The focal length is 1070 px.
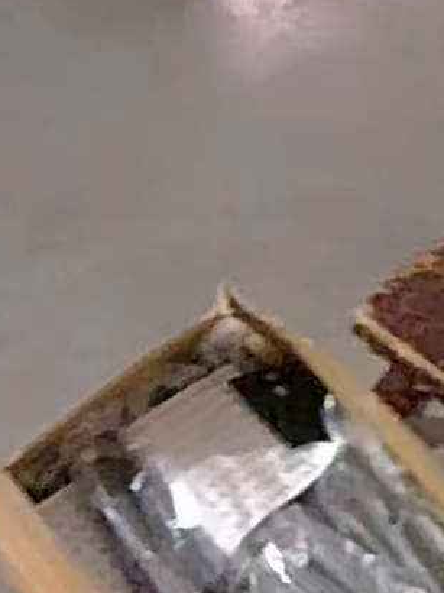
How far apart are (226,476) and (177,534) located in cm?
7.6

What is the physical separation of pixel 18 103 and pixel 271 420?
4.949 ft

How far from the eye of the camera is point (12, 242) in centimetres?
221.4

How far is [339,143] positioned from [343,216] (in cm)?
14.8

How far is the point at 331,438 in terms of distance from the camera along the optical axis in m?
0.831

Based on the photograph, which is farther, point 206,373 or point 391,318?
point 391,318

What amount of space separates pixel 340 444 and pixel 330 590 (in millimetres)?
136

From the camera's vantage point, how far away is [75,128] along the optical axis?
222.2cm

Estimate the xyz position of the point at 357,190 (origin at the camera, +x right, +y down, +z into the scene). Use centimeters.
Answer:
(26.6, -21.0, 215.0)

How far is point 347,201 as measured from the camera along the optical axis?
2153 mm

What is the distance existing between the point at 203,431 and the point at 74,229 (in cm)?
145.5

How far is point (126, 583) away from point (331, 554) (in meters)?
0.147

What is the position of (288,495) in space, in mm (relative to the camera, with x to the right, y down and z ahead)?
(49, 148, 801)

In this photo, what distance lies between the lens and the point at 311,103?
86.76 inches

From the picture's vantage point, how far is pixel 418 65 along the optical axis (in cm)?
223.9

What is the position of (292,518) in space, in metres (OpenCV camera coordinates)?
(0.050, 0.161, 0.780)

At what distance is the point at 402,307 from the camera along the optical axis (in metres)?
1.080

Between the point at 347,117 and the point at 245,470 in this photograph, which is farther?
the point at 347,117

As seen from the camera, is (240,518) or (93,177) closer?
(240,518)

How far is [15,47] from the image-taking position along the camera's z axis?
220.3cm

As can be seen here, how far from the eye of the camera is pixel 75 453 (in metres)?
0.768

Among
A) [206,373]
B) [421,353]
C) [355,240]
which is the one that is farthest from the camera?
[355,240]

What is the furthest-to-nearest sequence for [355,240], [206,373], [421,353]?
[355,240] → [421,353] → [206,373]
